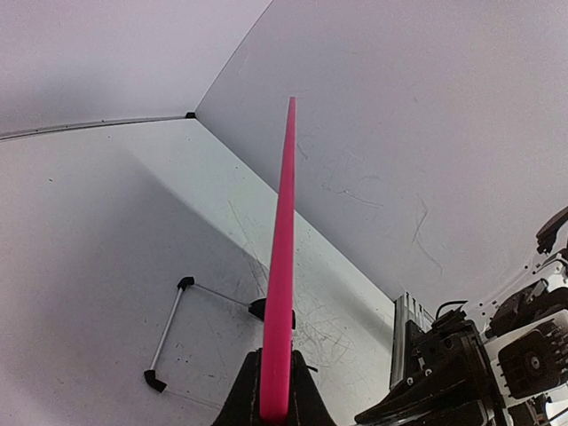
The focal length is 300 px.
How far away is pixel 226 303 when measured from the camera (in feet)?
1.286

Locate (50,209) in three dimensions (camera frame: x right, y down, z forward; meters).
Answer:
(-0.282, 0.003, 0.304)

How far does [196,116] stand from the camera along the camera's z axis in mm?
792

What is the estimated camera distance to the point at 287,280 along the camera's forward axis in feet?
0.265

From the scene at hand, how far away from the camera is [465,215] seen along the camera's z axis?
2.008 feet

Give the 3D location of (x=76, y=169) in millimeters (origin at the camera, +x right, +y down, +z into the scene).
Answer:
(-297, -57, 380)

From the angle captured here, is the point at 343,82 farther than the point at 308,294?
Yes

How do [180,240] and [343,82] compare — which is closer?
[180,240]

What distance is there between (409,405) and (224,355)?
0.783 ft

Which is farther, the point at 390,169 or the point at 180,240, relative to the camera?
the point at 390,169

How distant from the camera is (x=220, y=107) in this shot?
76.0cm

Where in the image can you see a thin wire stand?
(166, 333)

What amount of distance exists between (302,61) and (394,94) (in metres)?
0.229

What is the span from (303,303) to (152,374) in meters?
0.291

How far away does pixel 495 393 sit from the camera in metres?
0.140

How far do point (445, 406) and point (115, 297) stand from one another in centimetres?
32.6

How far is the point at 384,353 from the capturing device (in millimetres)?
517

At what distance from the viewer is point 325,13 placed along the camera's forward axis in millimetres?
608
